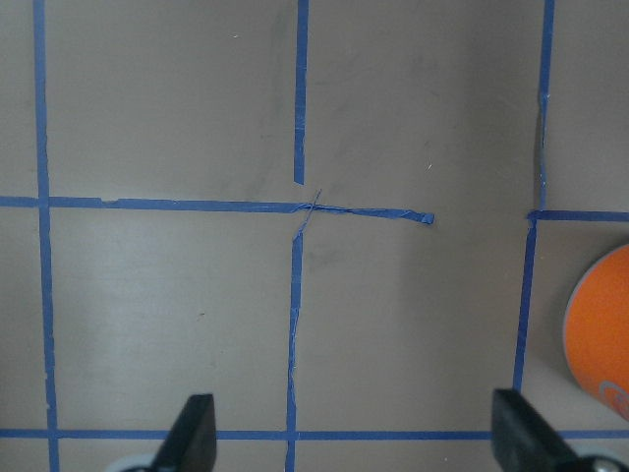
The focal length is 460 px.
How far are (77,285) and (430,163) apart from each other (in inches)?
14.44

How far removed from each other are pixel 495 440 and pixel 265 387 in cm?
35.4

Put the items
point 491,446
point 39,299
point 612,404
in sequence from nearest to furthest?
point 491,446, point 612,404, point 39,299

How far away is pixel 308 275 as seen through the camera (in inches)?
17.95

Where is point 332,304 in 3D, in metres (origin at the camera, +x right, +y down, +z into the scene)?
(0.017, 0.067, 0.461)

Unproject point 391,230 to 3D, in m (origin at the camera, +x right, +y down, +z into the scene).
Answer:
(0.076, -0.007, 0.454)

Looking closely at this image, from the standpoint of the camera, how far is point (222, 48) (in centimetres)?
42.6

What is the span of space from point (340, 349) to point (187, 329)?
0.511 ft

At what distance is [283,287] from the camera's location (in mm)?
456

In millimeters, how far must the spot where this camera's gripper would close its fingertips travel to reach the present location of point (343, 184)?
307

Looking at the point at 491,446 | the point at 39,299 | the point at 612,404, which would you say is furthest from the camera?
the point at 39,299

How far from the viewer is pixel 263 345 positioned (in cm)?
46.3

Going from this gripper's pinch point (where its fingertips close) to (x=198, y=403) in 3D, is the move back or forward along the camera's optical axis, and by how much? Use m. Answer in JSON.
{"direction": "back", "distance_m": 0.020}

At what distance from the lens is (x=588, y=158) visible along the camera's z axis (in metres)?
0.455

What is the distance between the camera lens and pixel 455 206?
45.4cm

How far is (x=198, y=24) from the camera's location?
0.422 metres

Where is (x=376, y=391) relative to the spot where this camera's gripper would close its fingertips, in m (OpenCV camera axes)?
(0.051, 0.102, 0.314)

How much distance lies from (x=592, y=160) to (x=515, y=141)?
82mm

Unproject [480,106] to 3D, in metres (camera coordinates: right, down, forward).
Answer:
(0.160, -0.127, 0.443)

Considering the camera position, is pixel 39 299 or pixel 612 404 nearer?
pixel 612 404

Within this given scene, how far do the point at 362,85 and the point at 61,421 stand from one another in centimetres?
45.1

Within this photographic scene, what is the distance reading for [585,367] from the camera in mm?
431

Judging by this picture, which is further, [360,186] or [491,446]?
[360,186]

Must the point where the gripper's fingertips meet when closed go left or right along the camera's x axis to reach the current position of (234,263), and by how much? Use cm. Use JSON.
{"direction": "left", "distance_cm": 9.2}

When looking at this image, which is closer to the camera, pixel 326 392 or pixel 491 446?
pixel 491 446

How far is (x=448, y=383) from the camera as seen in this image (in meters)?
0.477

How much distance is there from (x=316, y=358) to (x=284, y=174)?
7.43 inches
